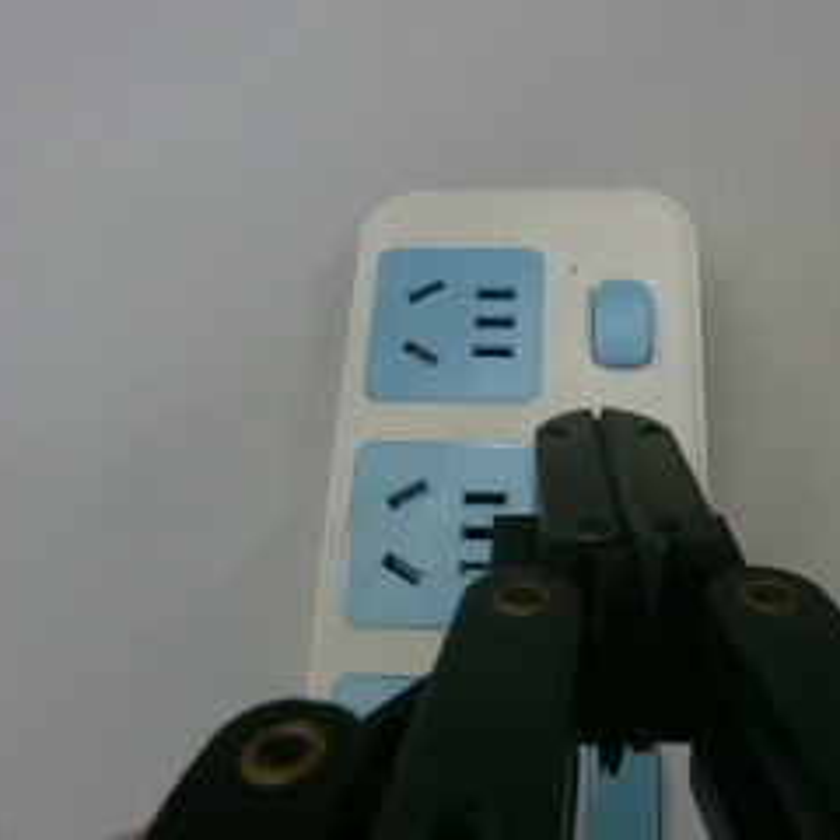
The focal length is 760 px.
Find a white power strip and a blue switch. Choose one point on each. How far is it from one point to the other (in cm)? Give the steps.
White power strip: at (526, 292), depth ≈ 15.7 cm
Blue switch: at (621, 299), depth ≈ 15.5 cm
Offset across the image ≈ 1.9 cm
Depth offset = 15.7 − 15.5 = 0.2 cm
Straight-line distance = √(offset across the image² + depth offset²) = √(1.9² + 0.2²) = 1.9 cm
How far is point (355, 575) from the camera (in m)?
0.139
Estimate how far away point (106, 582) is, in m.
0.170
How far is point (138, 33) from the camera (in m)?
0.223
